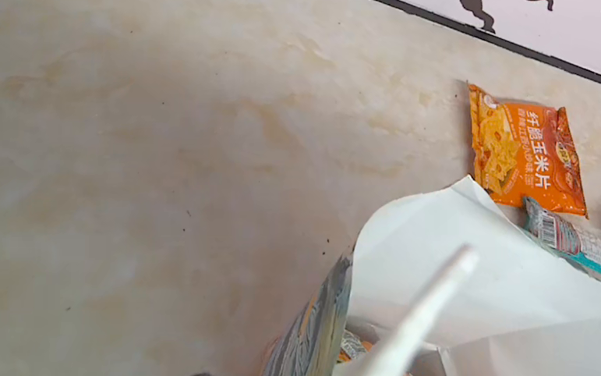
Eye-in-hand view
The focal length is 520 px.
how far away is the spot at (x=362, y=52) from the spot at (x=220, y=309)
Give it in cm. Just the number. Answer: 28.3
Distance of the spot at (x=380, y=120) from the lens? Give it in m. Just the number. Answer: 0.517
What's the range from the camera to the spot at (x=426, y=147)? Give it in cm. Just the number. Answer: 51.9
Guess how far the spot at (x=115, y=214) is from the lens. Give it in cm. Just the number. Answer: 40.7
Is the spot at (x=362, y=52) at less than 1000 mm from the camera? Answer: Yes.
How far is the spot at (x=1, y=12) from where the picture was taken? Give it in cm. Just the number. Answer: 44.5
